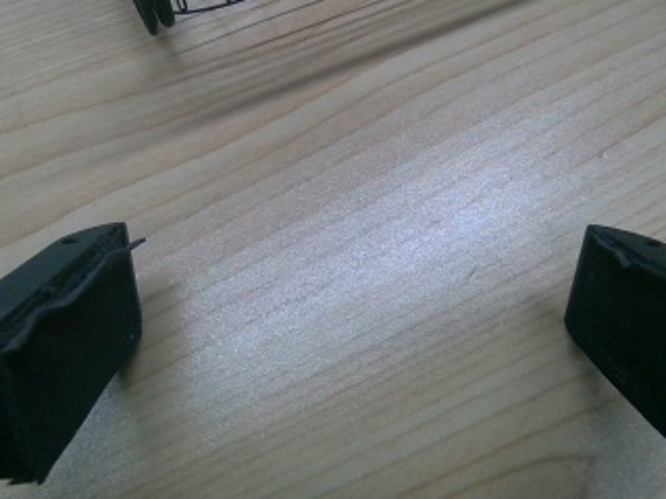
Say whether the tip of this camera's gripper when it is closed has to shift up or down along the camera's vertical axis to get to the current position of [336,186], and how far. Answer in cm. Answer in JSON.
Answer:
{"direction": "up", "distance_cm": 1.8}

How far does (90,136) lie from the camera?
0.381 feet

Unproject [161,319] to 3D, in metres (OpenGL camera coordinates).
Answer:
(-0.038, -0.015, -0.099)

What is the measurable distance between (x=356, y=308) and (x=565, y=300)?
47 millimetres

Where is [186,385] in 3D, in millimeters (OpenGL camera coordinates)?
(-31, -29, -94)

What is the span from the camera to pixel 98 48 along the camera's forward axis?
0.418ft

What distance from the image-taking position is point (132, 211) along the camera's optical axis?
4.27 inches

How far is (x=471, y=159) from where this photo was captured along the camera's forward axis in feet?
0.38

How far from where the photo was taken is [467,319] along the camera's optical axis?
0.330ft

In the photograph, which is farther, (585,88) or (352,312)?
(585,88)

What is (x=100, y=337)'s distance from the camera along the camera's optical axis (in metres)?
0.07

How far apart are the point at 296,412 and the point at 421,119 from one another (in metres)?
0.08

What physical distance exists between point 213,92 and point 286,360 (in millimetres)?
75

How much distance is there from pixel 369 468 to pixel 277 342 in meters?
0.03

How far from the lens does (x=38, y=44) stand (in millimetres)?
127

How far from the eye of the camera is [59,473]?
87 mm

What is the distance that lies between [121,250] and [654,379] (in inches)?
3.47

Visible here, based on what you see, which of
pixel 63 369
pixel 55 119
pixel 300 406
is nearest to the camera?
pixel 63 369

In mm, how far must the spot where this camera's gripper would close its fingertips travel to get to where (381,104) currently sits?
42

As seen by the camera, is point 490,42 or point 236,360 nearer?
point 236,360

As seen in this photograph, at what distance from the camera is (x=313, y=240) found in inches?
4.20

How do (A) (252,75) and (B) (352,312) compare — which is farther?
(A) (252,75)

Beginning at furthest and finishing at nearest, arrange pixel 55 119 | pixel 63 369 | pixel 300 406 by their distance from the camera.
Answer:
1. pixel 55 119
2. pixel 300 406
3. pixel 63 369

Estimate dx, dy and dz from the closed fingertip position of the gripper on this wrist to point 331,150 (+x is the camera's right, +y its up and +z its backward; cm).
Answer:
(-0.8, 2.7, -0.4)

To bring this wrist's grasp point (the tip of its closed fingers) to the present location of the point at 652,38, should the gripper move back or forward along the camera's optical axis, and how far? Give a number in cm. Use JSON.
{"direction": "forward", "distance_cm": 2.1}

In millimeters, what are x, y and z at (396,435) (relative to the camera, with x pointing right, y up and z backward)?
(13, -38, -91)

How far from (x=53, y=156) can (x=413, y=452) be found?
0.11 meters
